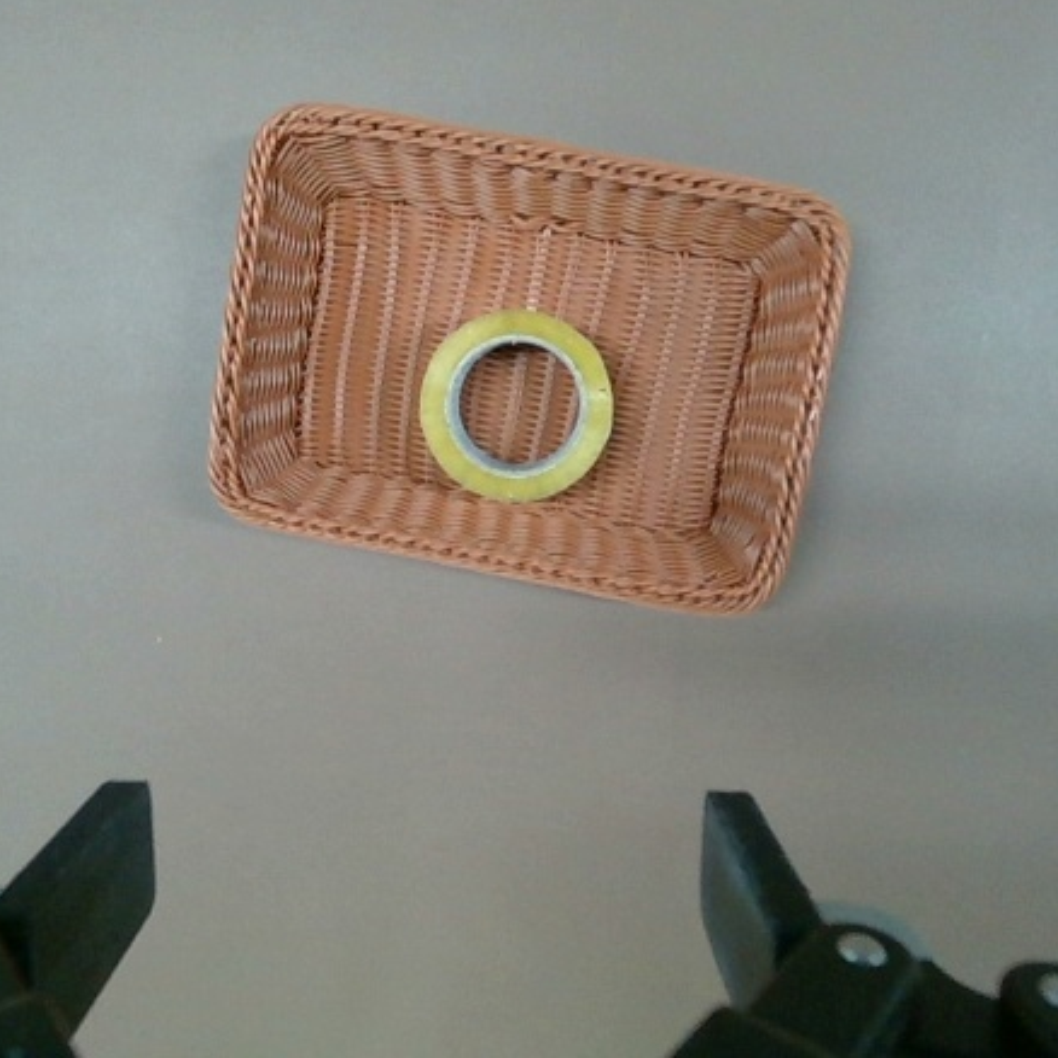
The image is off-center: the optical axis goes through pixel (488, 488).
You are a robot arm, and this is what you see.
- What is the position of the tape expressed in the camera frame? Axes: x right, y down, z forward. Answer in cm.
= (-1.3, -1.4, 57.0)
